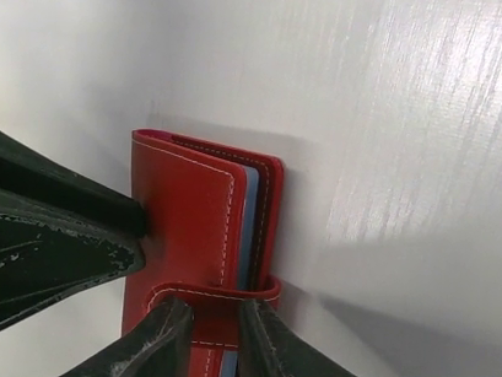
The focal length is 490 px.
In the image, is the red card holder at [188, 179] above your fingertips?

Yes.

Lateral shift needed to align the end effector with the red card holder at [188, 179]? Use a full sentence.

The left/right gap between the gripper fingers and the red card holder at [188, 179] measures 0.9 cm left.

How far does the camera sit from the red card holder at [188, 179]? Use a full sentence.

The distance from the camera to the red card holder at [188, 179] is 16.5 cm.

